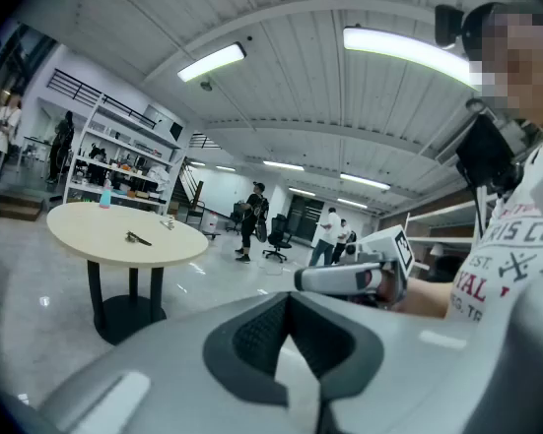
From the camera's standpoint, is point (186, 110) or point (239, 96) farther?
point (186, 110)

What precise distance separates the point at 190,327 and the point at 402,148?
6.080 ft

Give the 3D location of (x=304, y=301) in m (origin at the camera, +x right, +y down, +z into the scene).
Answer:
(0.021, 0.056, 0.089)

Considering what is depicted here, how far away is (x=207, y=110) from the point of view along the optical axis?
1.786 meters

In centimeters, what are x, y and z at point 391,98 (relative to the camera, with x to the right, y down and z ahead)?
(88.9, -90.5, 73.8)

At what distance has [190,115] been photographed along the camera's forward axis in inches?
72.94

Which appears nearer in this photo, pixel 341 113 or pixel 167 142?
pixel 341 113

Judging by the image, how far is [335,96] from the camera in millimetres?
996

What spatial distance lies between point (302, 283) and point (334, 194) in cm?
330.8

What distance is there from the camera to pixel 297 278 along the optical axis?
0.492 feet

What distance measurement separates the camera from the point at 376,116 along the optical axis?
991 mm

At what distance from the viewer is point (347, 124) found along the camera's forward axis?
4.189ft

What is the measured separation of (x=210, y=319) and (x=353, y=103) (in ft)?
5.104

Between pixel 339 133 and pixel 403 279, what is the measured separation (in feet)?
5.364

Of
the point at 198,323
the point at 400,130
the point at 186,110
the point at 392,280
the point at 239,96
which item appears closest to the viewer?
the point at 198,323

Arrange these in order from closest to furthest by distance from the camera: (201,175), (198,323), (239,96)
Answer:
(198,323)
(239,96)
(201,175)

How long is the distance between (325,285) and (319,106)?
160.1 centimetres

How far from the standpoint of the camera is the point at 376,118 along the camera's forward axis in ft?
3.331

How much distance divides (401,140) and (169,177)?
2900 millimetres

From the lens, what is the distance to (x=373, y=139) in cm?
121.1

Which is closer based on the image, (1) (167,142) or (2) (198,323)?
(2) (198,323)

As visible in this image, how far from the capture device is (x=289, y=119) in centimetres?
156.1

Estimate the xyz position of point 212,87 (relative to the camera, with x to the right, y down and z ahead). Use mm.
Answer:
(-661, -1410, 1263)
